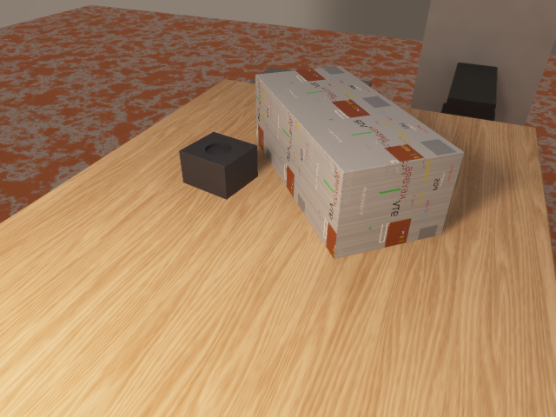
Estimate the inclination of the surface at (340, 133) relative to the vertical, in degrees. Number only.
90

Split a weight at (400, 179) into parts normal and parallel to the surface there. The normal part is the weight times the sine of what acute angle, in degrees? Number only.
0

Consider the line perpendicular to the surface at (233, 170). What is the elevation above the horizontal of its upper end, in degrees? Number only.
0

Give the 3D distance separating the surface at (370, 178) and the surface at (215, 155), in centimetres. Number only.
19.3

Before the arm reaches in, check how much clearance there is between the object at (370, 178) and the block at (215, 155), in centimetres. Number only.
2.5

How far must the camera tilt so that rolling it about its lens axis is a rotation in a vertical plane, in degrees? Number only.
35

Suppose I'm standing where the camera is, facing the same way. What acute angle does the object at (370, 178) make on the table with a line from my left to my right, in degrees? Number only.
71

